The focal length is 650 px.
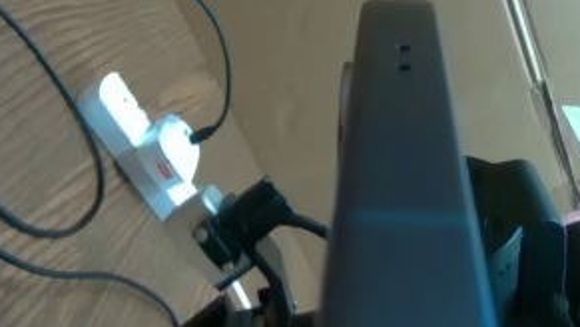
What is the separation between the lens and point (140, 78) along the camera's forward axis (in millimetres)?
716

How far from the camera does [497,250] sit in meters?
0.225

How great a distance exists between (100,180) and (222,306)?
9.67 inches

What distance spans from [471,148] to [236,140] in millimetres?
358

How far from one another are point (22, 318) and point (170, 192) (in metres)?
0.227

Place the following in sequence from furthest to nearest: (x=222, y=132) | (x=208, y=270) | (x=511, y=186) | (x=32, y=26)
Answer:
(x=222, y=132)
(x=32, y=26)
(x=208, y=270)
(x=511, y=186)

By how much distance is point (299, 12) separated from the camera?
0.938 m

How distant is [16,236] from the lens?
1.393ft

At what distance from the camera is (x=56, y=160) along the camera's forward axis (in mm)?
501

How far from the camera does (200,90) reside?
2.922ft

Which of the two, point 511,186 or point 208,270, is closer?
point 511,186

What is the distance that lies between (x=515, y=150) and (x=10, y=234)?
0.769 m

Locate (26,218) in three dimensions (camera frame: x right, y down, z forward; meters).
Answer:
(-0.172, 0.037, 0.440)

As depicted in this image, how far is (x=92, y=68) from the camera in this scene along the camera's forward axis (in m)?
0.622

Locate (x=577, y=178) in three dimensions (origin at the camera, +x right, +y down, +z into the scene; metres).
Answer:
(0.453, 0.023, 0.986)

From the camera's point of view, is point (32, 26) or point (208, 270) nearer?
point (208, 270)

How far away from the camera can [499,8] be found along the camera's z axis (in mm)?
910

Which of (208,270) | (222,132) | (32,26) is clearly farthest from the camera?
(222,132)

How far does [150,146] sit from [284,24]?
430 mm

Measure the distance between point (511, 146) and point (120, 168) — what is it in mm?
625

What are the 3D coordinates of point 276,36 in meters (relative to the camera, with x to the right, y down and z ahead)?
(-0.018, -0.180, 0.954)

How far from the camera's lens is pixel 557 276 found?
10.16 inches

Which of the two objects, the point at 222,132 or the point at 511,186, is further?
the point at 222,132
